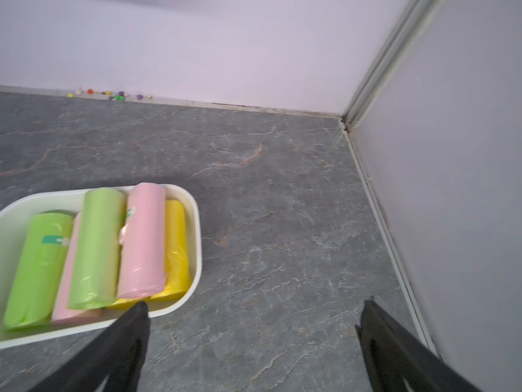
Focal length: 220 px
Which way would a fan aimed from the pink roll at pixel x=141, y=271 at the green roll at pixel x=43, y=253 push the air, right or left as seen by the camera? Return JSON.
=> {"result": "left"}
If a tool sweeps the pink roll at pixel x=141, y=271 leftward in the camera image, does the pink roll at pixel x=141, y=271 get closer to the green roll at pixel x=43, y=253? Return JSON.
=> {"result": "yes"}
